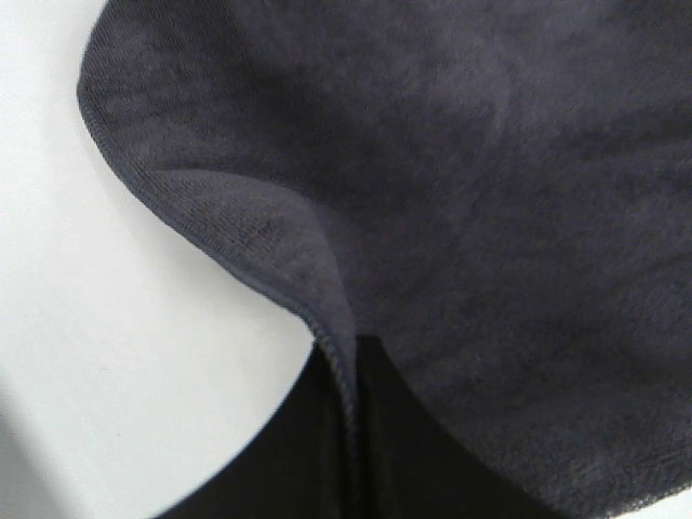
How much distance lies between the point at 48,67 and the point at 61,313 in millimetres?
108

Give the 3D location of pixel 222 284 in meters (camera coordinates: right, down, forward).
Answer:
(-0.056, 0.022, 0.243)

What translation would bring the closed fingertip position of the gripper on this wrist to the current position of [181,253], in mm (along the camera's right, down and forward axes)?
(-74, -24, 121)

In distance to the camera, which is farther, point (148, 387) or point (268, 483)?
point (148, 387)

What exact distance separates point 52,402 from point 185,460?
0.064 metres

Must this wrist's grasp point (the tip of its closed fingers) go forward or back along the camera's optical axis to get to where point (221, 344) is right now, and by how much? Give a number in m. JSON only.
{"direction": "forward", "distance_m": 0.123}

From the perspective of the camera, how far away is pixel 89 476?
9.50 inches

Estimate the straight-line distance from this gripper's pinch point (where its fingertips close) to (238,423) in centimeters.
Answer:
14.4

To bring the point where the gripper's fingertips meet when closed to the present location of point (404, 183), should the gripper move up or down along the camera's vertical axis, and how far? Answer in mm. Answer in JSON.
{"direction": "up", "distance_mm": 54}

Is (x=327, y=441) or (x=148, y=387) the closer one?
(x=327, y=441)

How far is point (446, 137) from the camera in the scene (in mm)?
227

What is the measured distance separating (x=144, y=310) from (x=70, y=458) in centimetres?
7.3

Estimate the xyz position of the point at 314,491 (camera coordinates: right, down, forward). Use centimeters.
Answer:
(-0.4, 3.0, 6.4)

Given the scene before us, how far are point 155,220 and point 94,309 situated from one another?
0.048 metres

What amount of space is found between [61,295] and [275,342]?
0.317ft

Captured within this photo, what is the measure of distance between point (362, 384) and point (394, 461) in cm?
2.4

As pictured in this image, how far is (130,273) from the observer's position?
9.47 inches

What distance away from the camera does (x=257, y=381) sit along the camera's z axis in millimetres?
245

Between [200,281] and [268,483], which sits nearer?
[268,483]

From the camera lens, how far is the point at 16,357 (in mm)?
238

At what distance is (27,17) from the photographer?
9.32 inches

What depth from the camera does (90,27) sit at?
23.8 cm

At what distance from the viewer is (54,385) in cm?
23.9

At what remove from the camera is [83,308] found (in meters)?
0.239

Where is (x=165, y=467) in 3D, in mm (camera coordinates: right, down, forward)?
(-81, 105, 244)
